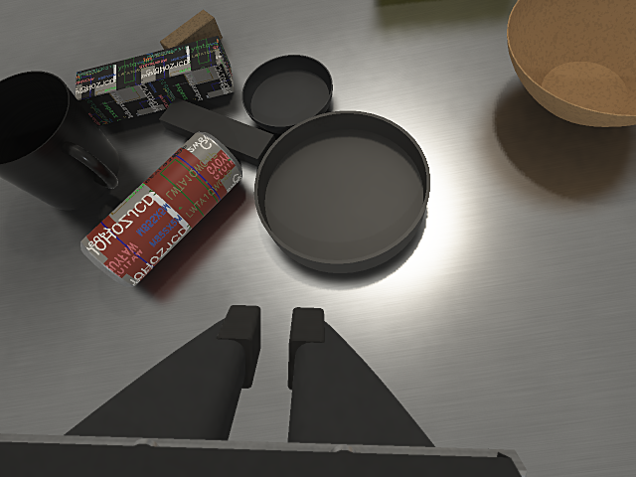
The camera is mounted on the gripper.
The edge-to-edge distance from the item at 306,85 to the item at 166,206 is 4.6 centimeters.
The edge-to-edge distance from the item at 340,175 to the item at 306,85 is 0.5 centimeters.
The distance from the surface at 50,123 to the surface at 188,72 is 14.1 centimeters.
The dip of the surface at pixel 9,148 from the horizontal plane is 85 deg.
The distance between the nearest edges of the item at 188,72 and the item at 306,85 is 1.7 centimeters.
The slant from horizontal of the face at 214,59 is 1 deg.
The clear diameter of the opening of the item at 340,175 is 13.6 centimeters.
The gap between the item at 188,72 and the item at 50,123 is 1.2 centimeters.
